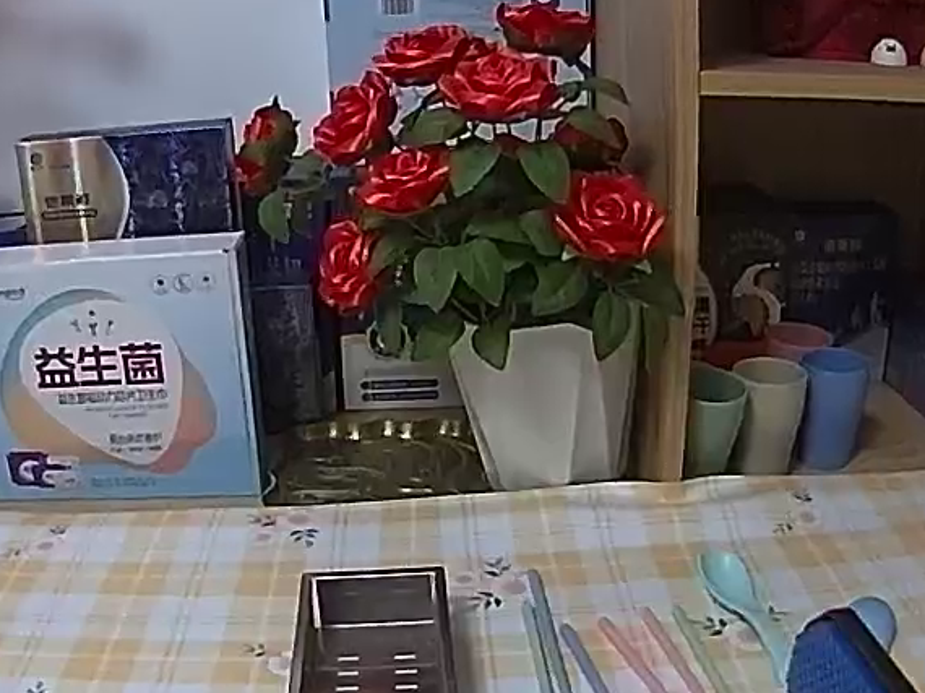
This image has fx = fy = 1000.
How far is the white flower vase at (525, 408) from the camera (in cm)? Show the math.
True span ≈ 13.5 cm
Endpoints: (469, 413), (629, 399)
Span in the image = √((629 - 469)² + (413 - 399)²) = 161 px
Distance = focal length × true span / span in the image = 1000 × 13.5 / 161 = 83.9 cm
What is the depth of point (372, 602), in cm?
67.3
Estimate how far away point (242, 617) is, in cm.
69.3
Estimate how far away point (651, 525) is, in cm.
77.4
